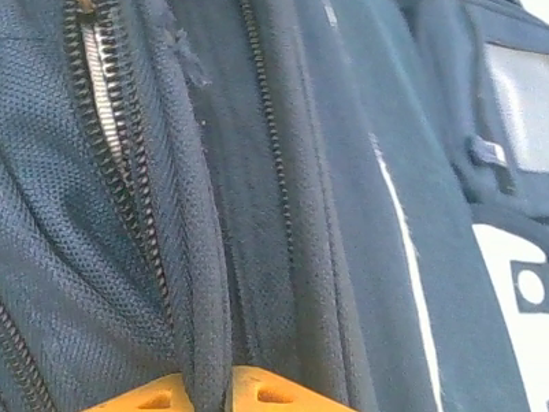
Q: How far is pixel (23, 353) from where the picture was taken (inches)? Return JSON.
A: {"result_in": 3.8}
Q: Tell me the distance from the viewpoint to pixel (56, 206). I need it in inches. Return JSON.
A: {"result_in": 3.8}
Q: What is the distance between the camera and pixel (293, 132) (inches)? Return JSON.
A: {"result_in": 4.0}
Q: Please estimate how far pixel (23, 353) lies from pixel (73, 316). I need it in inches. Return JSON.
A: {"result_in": 0.5}
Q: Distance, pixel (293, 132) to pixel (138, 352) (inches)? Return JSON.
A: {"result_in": 2.0}
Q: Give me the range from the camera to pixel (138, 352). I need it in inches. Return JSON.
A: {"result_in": 3.9}
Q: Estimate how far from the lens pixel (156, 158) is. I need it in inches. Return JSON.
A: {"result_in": 3.3}
